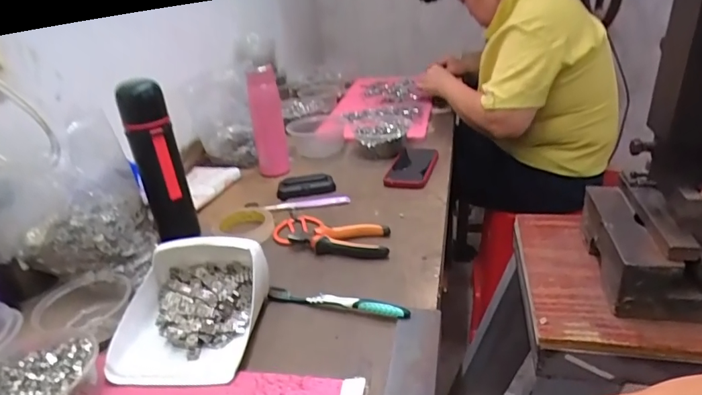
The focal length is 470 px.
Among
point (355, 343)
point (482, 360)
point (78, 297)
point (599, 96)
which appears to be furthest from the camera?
point (599, 96)

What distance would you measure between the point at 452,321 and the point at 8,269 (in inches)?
50.71

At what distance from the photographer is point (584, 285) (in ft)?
2.069

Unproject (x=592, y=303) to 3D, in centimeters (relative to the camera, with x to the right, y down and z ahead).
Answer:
(31.0, 13.6, 60.1)

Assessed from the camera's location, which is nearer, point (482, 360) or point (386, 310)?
point (386, 310)

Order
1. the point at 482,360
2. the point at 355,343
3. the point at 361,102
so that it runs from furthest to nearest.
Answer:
the point at 361,102, the point at 482,360, the point at 355,343

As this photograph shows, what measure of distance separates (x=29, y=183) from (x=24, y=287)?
0.176 m

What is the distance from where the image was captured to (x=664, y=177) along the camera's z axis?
571mm

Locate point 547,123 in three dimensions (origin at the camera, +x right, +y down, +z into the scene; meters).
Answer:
(0.460, -0.174, 1.098)

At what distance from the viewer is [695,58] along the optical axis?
19.14 inches

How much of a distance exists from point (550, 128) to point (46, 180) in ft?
3.302

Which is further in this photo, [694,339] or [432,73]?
[432,73]

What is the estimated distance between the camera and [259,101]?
0.949 metres

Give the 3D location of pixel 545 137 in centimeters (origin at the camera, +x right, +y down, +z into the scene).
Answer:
(46.3, -14.3, 111.3)

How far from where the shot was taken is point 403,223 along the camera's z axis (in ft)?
2.461

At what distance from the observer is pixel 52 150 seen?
1.942 ft

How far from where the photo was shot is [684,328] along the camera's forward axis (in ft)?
1.789

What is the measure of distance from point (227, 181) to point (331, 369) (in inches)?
20.36

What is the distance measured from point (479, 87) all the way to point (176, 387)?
0.906 m

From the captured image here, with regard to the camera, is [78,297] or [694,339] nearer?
[694,339]

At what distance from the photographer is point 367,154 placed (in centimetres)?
101.0

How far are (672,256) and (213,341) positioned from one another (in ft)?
1.745

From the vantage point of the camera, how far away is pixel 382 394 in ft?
1.508
